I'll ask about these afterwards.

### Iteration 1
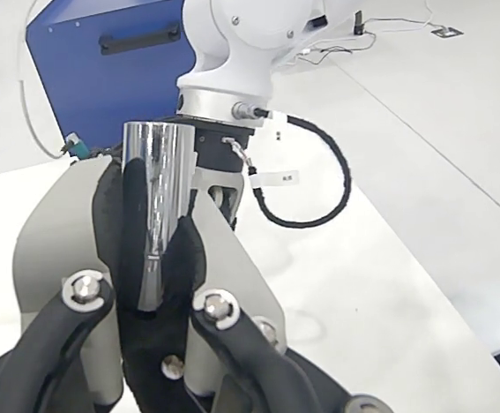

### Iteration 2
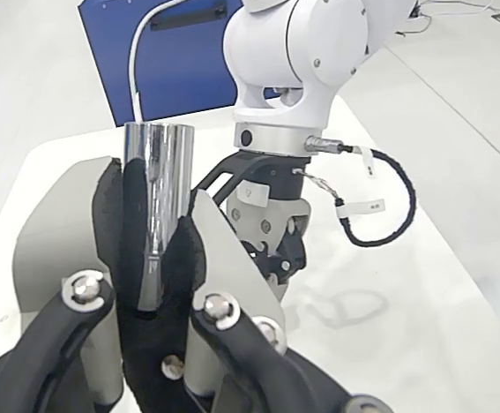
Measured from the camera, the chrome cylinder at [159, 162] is 4 in away.
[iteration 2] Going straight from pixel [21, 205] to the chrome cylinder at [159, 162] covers 25 in.
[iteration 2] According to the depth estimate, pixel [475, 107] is 73 in from the camera.
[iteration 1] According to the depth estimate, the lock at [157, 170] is 4 in from the camera.
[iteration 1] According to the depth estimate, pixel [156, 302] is 4 in from the camera.
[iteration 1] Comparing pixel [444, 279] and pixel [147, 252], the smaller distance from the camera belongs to pixel [147, 252].
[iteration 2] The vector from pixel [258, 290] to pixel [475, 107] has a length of 78 in.
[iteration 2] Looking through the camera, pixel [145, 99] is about 33 in away.
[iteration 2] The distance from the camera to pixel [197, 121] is 31 in.
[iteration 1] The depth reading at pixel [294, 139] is 28 in.
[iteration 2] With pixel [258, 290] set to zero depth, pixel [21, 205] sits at 21 in.
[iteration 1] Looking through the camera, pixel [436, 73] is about 86 in away.
